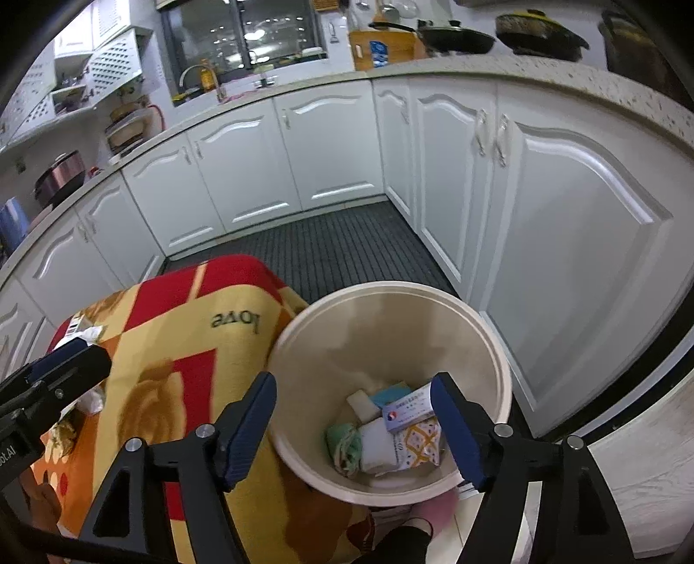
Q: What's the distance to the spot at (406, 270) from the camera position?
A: 1012 millimeters
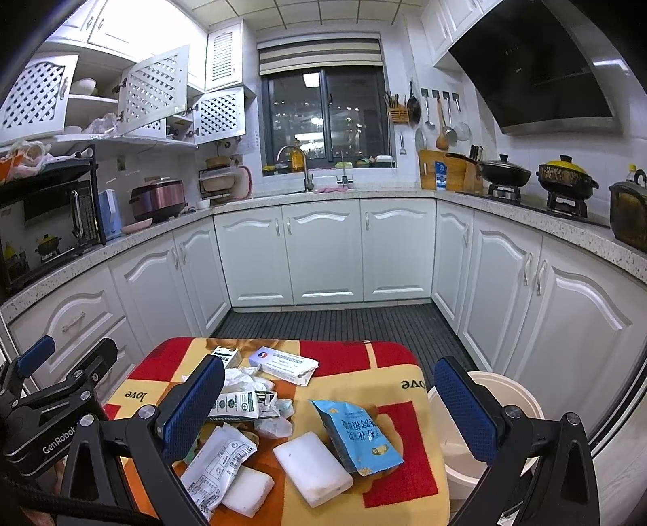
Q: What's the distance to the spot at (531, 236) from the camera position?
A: 551 millimeters
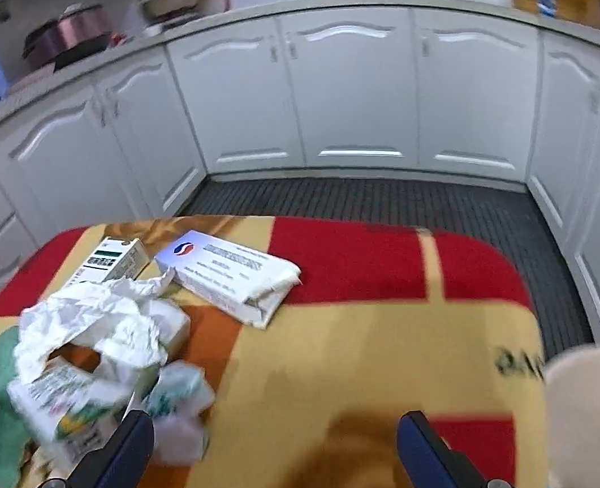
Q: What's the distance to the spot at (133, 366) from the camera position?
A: 186 millimeters
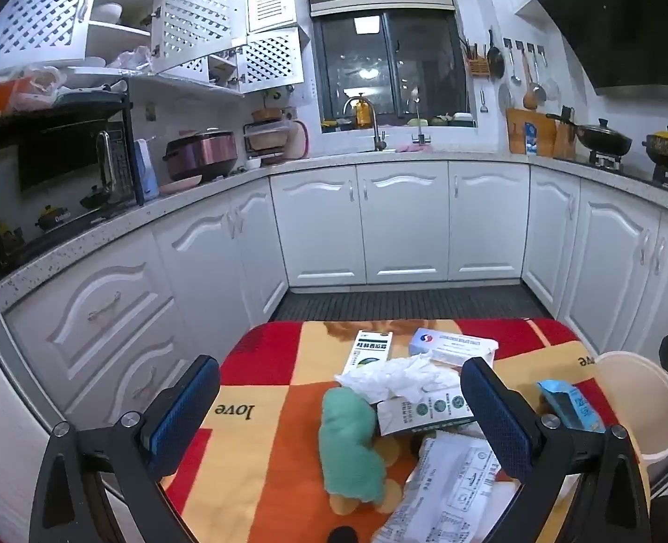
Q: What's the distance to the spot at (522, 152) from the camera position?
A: 1293 millimeters
